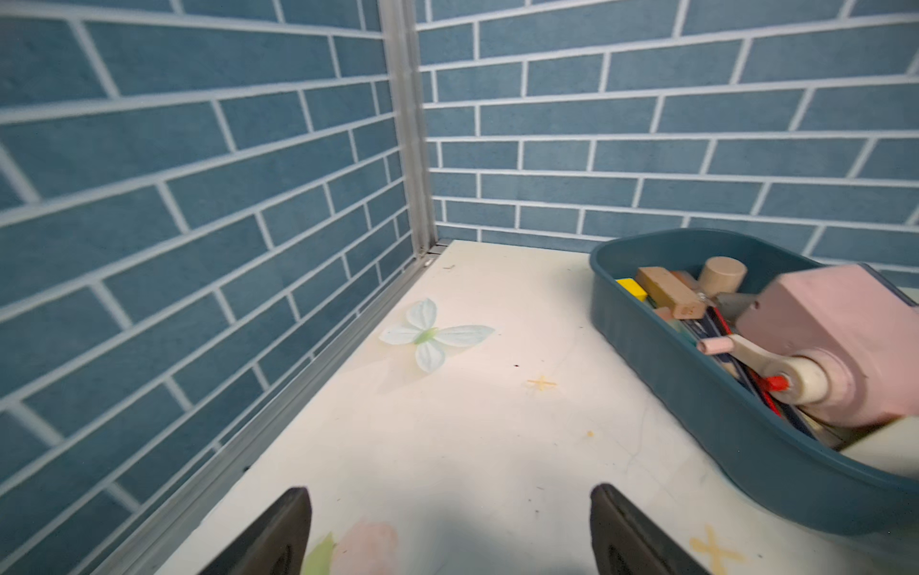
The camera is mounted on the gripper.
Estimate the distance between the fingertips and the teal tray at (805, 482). 18.5 centimeters
